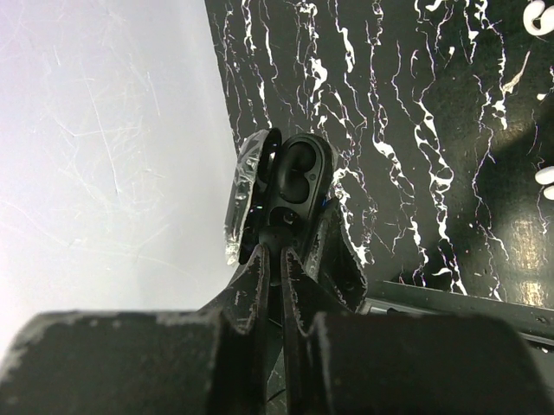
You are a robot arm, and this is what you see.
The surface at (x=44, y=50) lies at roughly 0.49 m from the camera.
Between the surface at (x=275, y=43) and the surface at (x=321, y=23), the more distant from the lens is the surface at (x=275, y=43).
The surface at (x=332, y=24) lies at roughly 0.42 m from the camera.
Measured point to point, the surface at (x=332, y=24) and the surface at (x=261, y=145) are 0.35 m apart.
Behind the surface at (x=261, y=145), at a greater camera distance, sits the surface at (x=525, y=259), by 0.18 m.
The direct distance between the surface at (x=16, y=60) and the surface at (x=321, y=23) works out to 0.43 m.
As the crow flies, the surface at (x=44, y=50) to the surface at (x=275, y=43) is 0.34 m.
